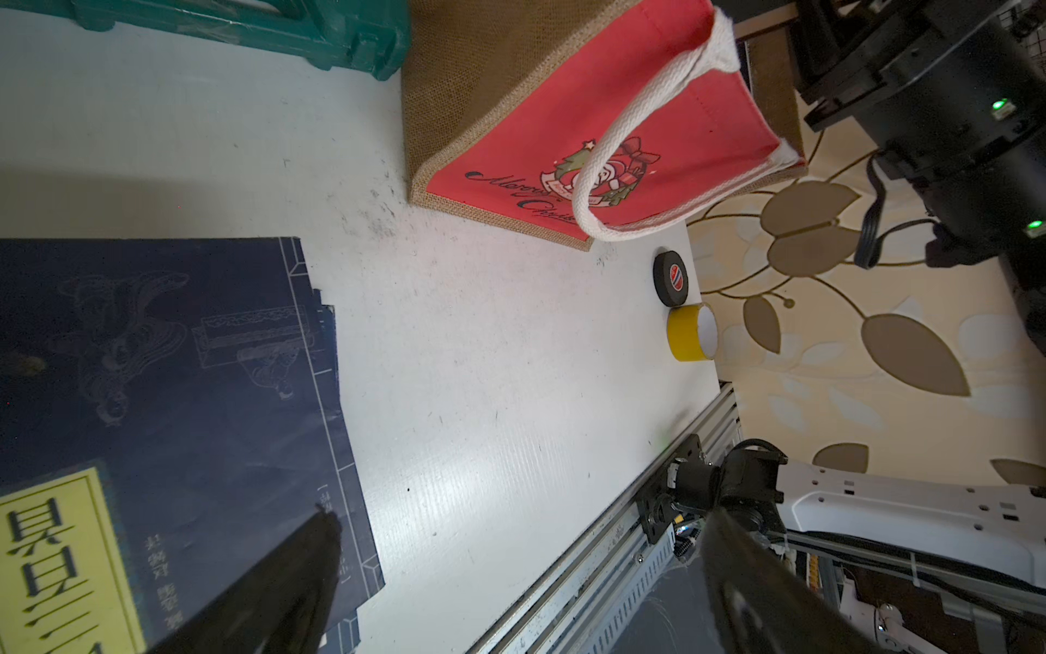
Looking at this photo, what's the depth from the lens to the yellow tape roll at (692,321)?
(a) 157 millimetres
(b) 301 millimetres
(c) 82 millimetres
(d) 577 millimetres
d

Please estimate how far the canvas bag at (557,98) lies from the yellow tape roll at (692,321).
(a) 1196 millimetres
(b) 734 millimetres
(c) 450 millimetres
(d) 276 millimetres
c

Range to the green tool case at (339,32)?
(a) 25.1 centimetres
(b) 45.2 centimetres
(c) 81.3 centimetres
a

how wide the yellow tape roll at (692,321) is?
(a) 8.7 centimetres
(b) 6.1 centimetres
a

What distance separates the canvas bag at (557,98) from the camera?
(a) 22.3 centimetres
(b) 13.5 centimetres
a

